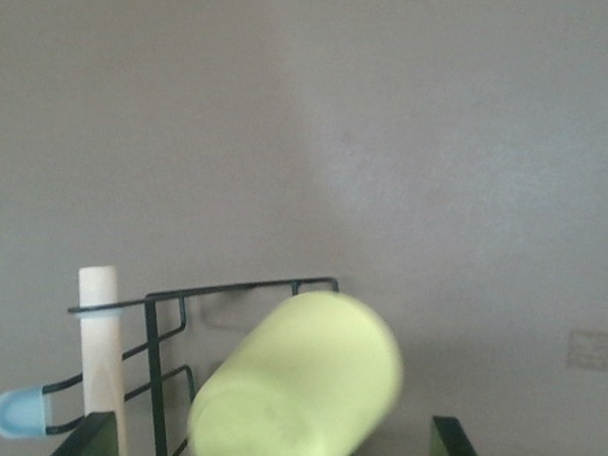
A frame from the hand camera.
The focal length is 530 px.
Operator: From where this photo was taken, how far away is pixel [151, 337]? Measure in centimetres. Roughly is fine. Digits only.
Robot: 36
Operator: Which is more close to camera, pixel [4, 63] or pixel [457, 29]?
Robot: pixel [457, 29]
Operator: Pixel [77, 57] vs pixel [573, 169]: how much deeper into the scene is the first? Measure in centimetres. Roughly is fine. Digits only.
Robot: 7
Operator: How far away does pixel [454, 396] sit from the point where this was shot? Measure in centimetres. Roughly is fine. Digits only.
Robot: 33
